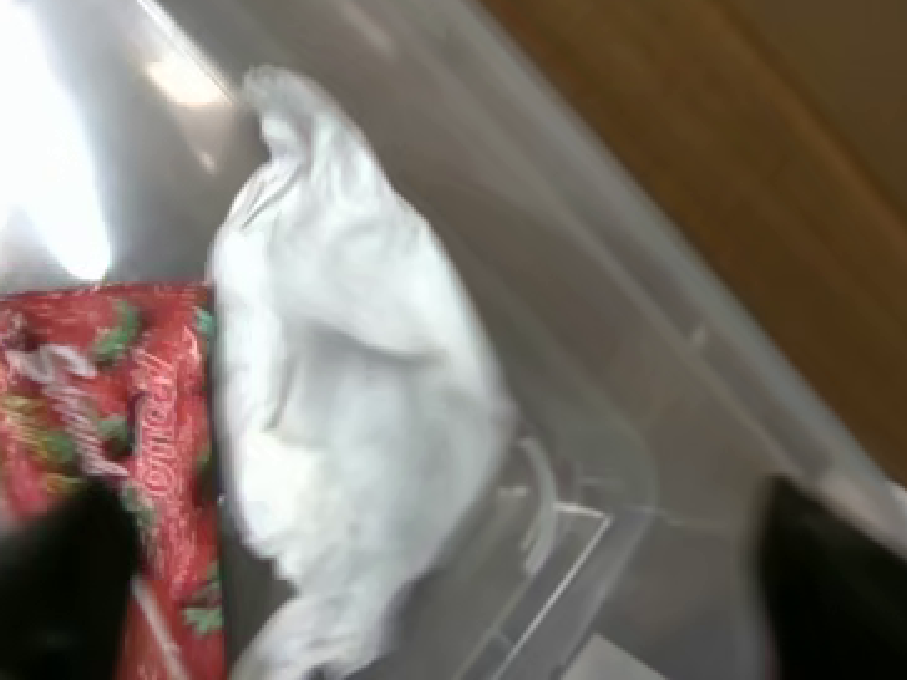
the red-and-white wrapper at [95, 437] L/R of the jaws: left
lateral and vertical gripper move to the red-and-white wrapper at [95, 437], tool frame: 3 inches to the left, 2 inches down
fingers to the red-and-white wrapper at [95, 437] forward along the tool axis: 3 inches
